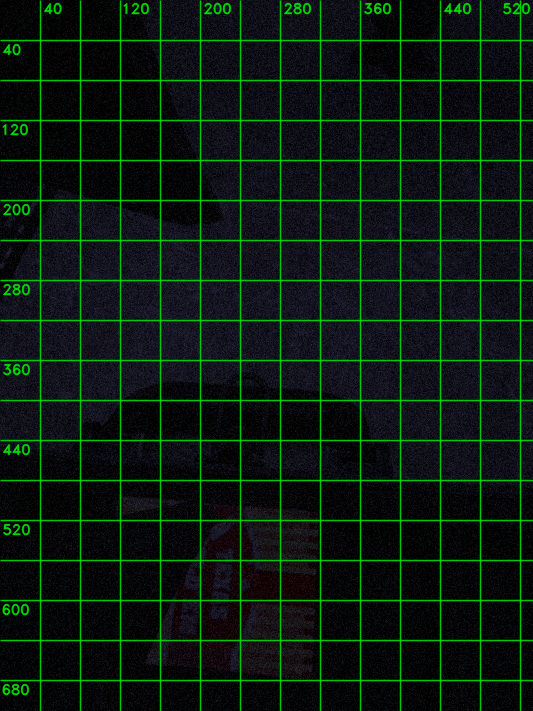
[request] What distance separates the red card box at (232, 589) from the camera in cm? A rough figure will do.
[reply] about 20 cm
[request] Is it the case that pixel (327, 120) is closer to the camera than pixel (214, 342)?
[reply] no
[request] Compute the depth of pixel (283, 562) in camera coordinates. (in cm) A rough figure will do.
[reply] about 20 cm
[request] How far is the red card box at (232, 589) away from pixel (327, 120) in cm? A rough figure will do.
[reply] about 35 cm
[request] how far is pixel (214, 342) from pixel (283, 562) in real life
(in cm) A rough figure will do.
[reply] about 15 cm
